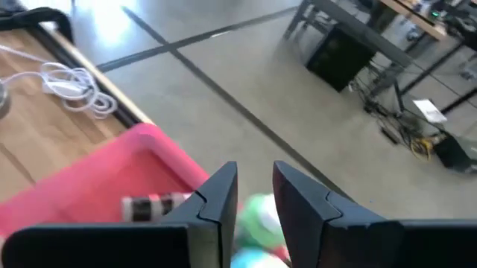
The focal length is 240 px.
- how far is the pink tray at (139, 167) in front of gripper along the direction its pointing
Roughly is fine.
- Along where the gripper points, the separation between its tips and the pink tray is 9 inches.
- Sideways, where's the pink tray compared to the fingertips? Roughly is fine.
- The left/right gap between the gripper fingers and the pink tray measures 6 inches left.
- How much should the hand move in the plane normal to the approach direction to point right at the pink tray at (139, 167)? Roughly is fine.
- In gripper coordinates, pointing the fingers straight at the pink tray at (139, 167) calls for a shift of 6 inches left and 5 inches down.
